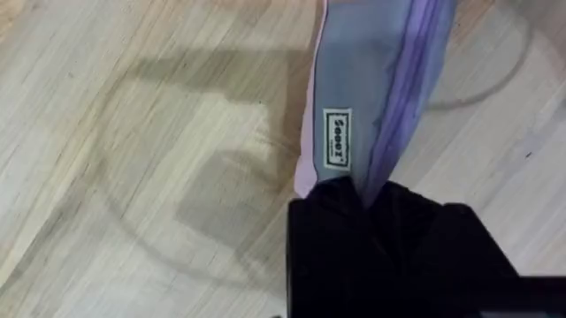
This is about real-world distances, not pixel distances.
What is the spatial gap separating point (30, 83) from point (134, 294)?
183mm

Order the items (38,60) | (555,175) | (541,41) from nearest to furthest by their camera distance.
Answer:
(38,60), (541,41), (555,175)

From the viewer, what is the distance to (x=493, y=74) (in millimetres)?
261

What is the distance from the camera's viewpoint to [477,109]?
26.5cm

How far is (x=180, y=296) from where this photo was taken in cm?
27.3

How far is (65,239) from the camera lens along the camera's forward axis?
0.258 m

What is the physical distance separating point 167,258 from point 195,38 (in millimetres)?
177

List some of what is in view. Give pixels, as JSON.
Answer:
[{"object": "fabric", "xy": [371, 79]}, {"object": "small label", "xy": [336, 137]}]

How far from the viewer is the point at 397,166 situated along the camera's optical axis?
10.58 inches

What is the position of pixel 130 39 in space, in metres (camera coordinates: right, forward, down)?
(-0.110, 0.236, -0.090)

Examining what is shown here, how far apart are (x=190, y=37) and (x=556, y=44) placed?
291 millimetres

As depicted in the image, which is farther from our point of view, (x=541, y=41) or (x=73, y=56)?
(x=541, y=41)

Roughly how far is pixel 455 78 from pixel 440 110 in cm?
2.8

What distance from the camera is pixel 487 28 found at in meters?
0.255

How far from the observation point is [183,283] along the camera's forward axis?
10.68 inches

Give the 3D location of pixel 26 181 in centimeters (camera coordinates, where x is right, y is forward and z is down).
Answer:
(-19.5, 24.8, 1.5)

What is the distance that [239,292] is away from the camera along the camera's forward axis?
0.908ft

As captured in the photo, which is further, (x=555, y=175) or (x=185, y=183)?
(x=555, y=175)
